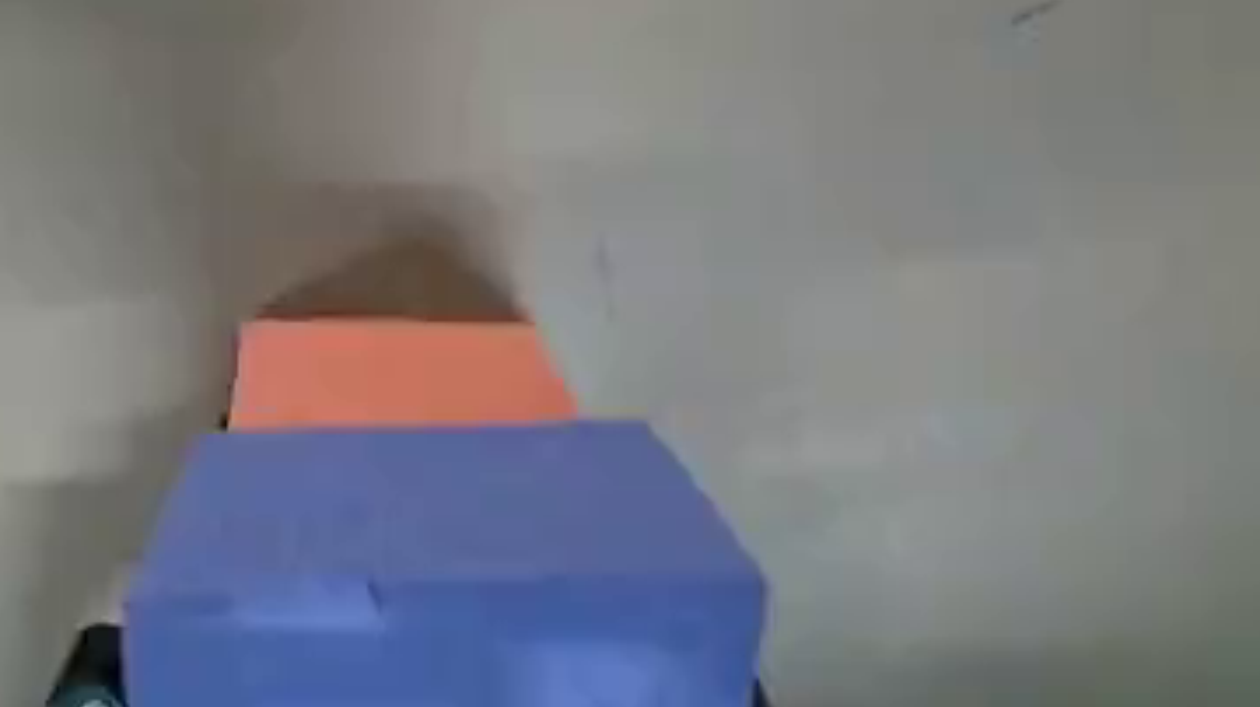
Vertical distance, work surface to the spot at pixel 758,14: 0 cm
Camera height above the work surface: 27 cm
